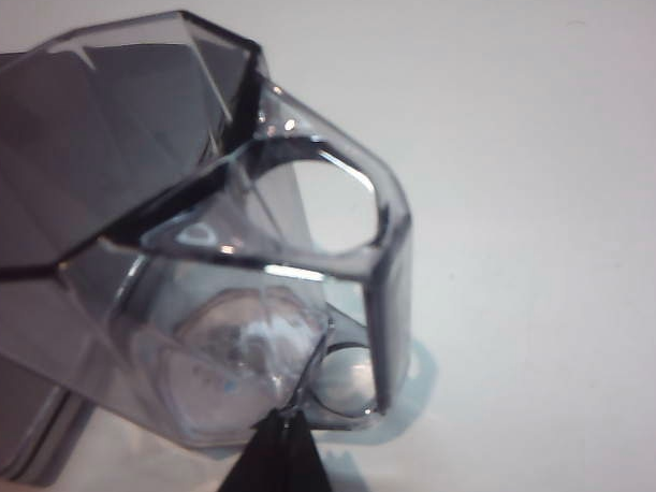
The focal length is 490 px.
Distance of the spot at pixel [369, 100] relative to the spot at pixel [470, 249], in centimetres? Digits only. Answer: 10.9
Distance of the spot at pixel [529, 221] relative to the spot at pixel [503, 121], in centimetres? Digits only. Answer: 6.1
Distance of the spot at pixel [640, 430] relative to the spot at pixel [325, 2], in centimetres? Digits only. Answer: 30.4
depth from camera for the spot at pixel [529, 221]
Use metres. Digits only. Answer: 0.186
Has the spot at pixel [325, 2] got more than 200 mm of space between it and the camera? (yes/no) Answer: yes
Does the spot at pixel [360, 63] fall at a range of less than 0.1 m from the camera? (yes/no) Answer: no
